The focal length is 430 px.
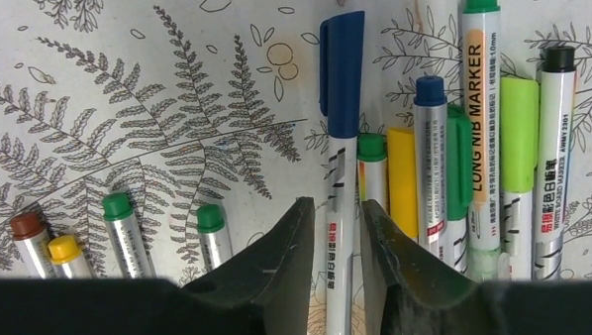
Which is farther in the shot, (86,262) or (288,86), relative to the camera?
(86,262)

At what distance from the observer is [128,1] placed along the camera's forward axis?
147 mm

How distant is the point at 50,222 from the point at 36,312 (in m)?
0.17

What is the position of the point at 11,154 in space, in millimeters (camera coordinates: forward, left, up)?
(173, 107, 5)

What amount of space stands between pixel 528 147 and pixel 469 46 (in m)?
0.04

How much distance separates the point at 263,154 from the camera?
0.532ft

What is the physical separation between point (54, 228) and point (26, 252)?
0.041 feet

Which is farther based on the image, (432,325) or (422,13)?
(422,13)

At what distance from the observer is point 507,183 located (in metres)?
0.15

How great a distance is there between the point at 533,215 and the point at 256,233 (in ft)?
0.35

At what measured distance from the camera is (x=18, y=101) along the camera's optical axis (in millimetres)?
164

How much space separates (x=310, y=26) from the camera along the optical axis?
14.4 cm

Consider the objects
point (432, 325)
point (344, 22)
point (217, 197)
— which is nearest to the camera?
point (432, 325)

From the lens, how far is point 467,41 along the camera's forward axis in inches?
5.18

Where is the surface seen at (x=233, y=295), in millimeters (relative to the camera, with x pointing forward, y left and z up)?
(71, 10, -21)

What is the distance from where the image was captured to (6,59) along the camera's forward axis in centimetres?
15.9

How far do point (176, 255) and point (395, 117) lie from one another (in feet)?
0.34

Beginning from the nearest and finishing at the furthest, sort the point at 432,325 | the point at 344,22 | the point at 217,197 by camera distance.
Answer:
the point at 432,325 → the point at 344,22 → the point at 217,197

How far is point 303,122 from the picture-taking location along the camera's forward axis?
0.16m

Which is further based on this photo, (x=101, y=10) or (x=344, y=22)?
(x=101, y=10)

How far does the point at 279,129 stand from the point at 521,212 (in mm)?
93

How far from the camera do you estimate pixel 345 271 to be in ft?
0.55

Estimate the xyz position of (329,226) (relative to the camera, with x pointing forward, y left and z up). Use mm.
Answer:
(163, -13, -22)
